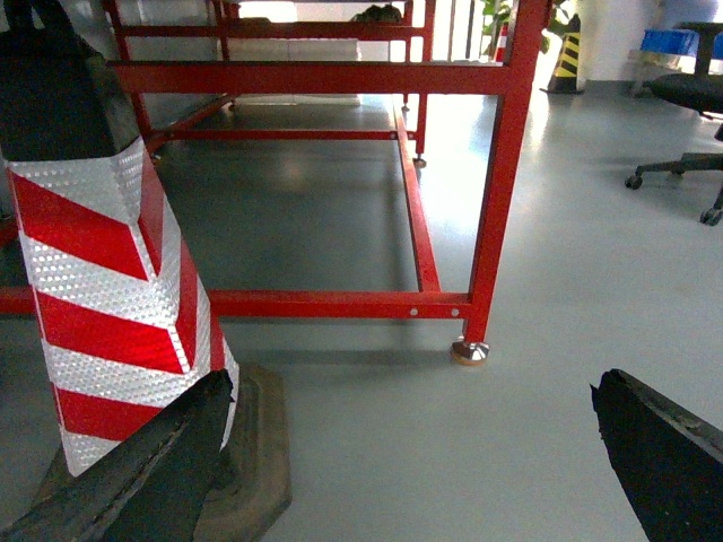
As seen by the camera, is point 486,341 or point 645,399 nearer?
point 645,399

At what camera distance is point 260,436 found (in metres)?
0.743

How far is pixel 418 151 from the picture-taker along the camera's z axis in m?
2.032

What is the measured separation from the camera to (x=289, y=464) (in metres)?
0.726

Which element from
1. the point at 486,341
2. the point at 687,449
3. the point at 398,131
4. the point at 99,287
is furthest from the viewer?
the point at 398,131

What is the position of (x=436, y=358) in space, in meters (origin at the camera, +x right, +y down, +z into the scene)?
(0.139, 0.164, 0.952)

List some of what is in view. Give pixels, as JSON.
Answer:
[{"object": "office chair", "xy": [694, 93]}]

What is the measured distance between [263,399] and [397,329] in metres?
0.350

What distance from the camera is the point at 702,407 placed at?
85.3 cm

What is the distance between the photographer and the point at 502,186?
2.439 ft

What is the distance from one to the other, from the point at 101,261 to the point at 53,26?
8.76 inches

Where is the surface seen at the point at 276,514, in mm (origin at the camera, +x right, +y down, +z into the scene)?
(-135, 336, 648)

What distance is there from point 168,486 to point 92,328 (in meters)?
0.522

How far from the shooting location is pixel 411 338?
100.7cm

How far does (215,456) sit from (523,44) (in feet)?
2.248

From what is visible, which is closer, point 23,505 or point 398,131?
point 23,505

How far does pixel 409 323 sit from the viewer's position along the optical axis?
1.049 m

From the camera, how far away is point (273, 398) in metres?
0.819
